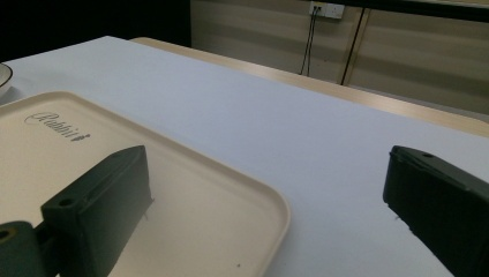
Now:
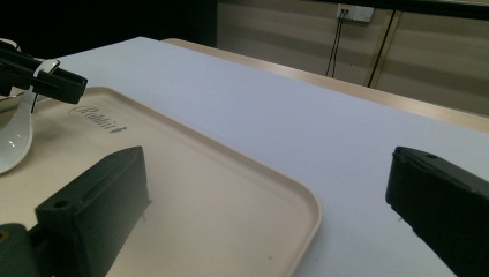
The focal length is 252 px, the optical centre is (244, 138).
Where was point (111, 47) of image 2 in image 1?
[74, 48]
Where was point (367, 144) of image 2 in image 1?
[336, 143]
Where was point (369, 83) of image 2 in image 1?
[343, 79]
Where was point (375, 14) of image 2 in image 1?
[346, 11]
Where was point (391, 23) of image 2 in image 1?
[361, 20]
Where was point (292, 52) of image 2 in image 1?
[267, 49]
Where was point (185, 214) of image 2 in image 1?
[151, 225]
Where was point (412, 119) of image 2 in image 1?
[379, 115]
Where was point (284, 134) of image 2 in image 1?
[255, 135]
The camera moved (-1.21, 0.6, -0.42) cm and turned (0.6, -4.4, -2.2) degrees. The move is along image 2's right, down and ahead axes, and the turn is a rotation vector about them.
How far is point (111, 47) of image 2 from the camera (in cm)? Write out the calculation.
In image 1: (74, 48)
Lens distortion: small
Corrected for the turn = (74, 48) rotated by (-0.6, 4.4, 2.2) degrees = (105, 49)
Disparity in x = 105 - 111 = -6 px, too small to triangulate
Estimated depth ~ 57.0 cm
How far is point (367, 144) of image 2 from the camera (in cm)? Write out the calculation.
In image 1: (336, 143)
Lens distortion: small
Corrected for the turn = (336, 143) rotated by (-0.6, 4.4, 2.2) degrees = (358, 150)
Disparity in x = 358 - 367 = -9 px, too small to triangulate
Estimated depth ~ 29.2 cm
